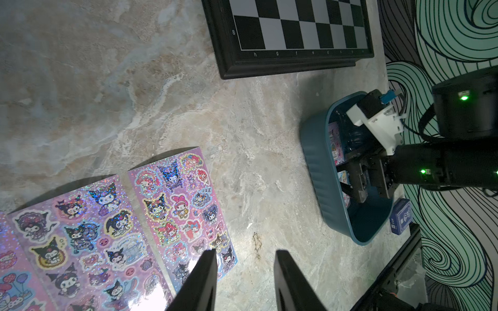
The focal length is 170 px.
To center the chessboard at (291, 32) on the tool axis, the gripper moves 7.0 cm right and 12.9 cm up.
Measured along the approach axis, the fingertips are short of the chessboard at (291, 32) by 25.8 cm.
